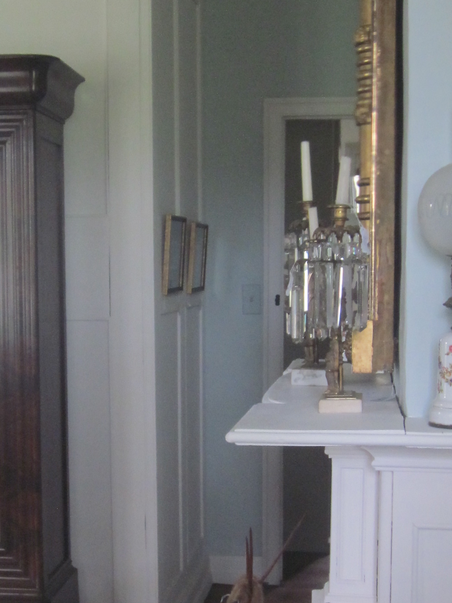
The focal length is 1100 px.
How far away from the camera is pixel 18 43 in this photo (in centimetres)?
390

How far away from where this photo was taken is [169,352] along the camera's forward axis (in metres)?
4.19

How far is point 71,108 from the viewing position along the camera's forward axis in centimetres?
382

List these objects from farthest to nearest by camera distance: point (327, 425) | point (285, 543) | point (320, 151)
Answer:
point (320, 151), point (285, 543), point (327, 425)

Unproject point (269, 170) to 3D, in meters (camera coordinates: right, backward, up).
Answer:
(0.20, -5.02, 0.59)

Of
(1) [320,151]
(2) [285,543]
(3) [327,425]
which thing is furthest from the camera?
(1) [320,151]

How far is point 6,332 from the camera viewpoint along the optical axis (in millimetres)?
3466

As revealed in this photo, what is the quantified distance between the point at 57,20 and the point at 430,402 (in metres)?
2.46

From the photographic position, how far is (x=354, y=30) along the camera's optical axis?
5.06m

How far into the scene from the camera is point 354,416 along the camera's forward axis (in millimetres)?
1962

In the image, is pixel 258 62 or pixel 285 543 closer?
pixel 285 543

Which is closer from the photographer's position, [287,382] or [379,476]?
[379,476]

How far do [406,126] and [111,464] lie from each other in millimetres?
2171

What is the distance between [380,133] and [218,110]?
9.54 ft

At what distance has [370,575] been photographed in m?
1.93

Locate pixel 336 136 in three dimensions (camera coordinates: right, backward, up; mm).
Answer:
(577, -5859, 867)

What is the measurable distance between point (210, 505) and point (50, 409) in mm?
1638

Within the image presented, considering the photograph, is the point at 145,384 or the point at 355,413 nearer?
the point at 355,413

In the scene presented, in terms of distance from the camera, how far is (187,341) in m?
4.60

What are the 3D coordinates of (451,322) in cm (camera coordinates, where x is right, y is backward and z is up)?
(40, -200, -4)

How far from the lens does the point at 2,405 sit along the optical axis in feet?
11.4

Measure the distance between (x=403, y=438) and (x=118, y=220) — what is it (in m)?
2.22

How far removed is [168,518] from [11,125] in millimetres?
1586
